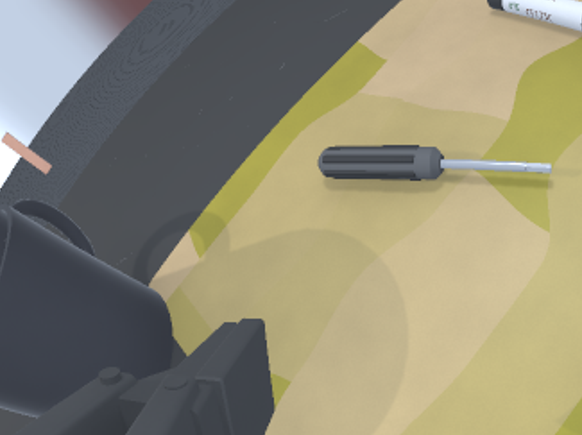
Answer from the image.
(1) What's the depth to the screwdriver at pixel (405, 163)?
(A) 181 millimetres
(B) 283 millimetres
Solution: A
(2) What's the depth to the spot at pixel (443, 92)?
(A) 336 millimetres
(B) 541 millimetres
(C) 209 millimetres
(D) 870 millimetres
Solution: C
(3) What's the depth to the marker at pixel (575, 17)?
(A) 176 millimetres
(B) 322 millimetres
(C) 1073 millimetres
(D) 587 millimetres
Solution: A
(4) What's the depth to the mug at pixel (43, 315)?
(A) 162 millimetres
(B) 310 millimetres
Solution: A
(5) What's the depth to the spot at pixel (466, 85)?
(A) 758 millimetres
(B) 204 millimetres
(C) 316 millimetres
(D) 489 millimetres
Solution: B
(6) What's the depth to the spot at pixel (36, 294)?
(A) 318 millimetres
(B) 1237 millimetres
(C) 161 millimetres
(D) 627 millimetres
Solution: C
